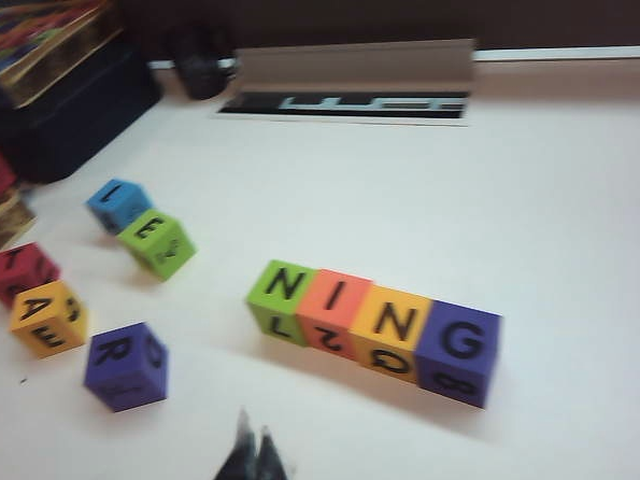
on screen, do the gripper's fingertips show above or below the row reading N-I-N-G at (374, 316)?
below
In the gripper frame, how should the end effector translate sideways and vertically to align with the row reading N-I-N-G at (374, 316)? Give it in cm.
right by 6.0; down by 15.6
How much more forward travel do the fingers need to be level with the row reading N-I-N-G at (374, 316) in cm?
23.8
